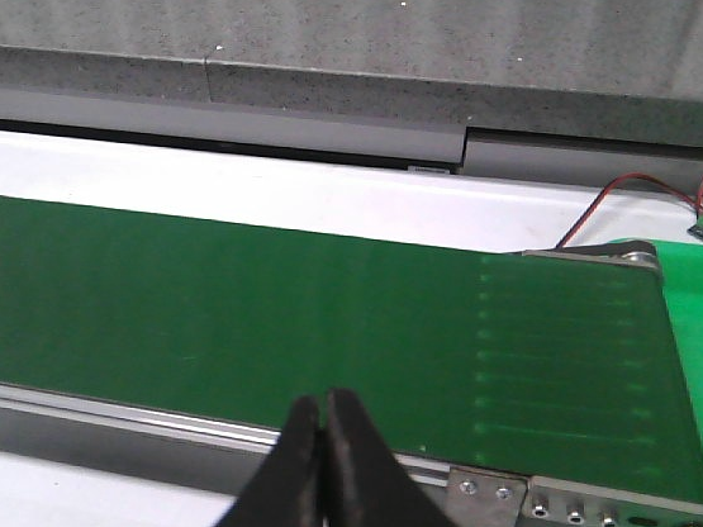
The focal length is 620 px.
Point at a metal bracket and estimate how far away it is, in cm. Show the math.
Location: (484, 498)
Endpoints: (446, 502), (517, 516)
Apparent size = √((517 − 446)² + (516 − 502)²) = 72 px
True size ≈ 3.3 cm
Depth = focal length × true size ÷ apparent size = 620 × 3.3 ÷ 72 = 28.4 cm
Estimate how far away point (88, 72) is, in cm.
56.4
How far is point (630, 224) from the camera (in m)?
0.51
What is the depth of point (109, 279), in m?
0.38
